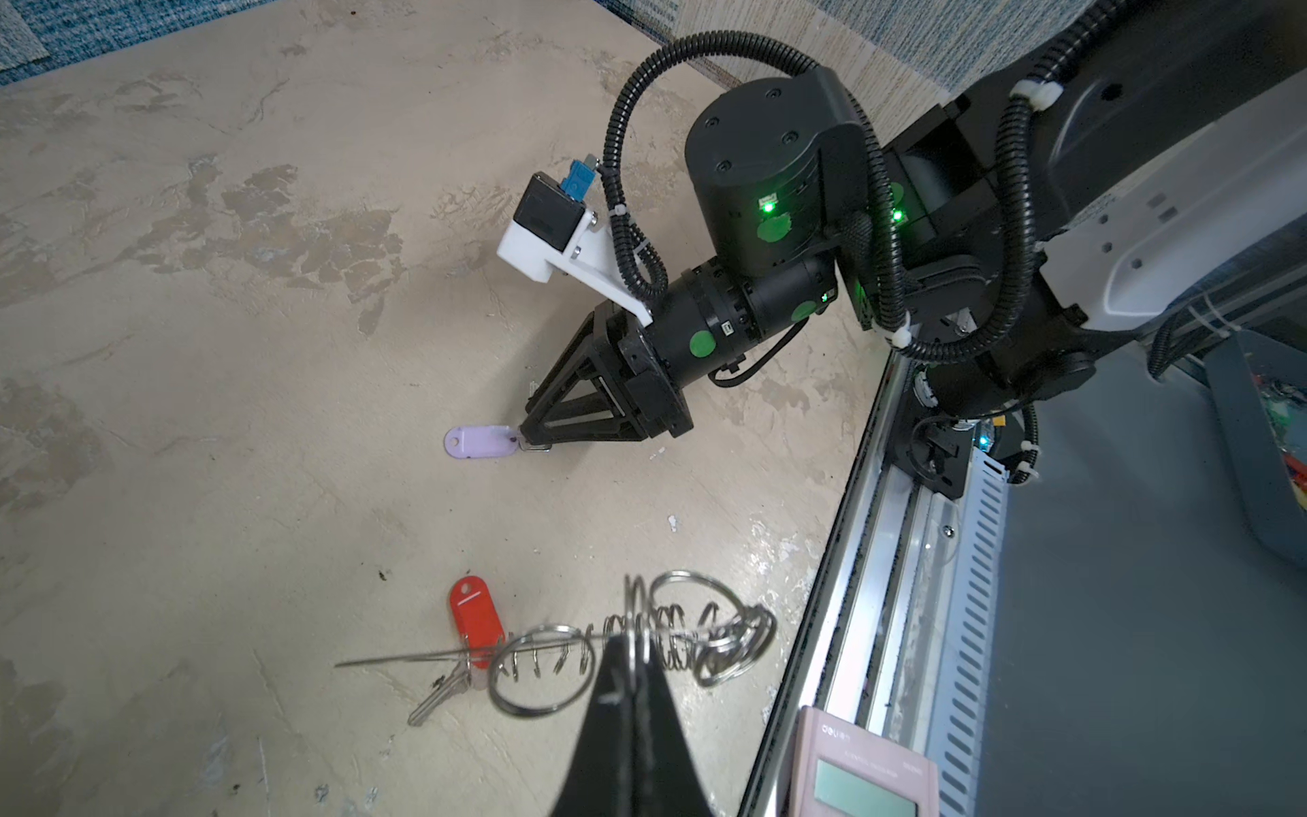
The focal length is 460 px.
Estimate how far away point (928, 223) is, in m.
0.22
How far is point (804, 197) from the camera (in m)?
0.19
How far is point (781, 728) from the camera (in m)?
0.29
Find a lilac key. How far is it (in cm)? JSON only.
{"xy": [480, 442], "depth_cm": 31.5}
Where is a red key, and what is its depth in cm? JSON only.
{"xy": [475, 615], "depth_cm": 27.0}
